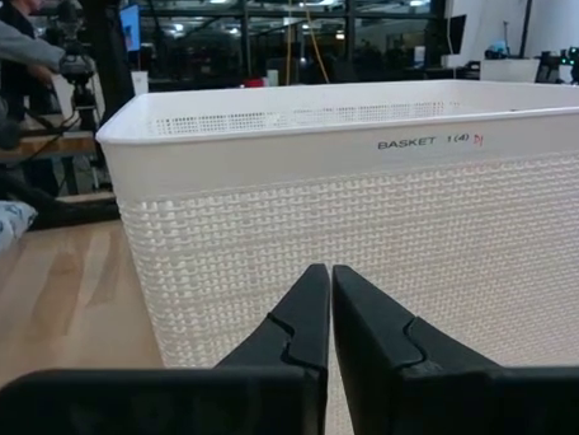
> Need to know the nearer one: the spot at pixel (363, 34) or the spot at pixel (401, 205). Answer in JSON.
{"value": "spot at pixel (401, 205)"}
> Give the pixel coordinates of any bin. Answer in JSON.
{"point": [404, 219]}
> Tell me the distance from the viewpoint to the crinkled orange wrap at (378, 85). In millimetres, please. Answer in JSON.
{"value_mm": null}
